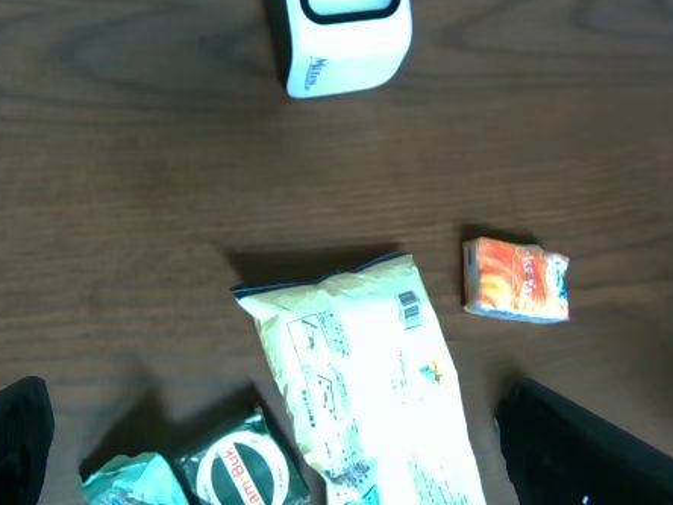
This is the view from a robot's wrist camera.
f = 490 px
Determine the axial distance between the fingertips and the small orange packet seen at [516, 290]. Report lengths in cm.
21.9 centimetres.
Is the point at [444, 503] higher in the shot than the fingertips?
No.
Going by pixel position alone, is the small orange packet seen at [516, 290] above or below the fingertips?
Above.
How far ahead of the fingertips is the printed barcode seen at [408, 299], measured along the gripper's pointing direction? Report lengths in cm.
19.2 centimetres.
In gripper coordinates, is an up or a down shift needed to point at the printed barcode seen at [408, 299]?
Down.
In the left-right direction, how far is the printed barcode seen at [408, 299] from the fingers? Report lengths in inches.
3.4 inches right.
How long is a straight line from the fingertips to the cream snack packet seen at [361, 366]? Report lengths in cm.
21.0 centimetres.
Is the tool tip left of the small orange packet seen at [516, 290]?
Yes.
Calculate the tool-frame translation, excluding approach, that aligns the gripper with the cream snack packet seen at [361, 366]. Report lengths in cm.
5.3 centimetres right; 12.8 centimetres down.
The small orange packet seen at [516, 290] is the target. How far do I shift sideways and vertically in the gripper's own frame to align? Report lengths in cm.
17.0 centimetres right; 11.4 centimetres down.
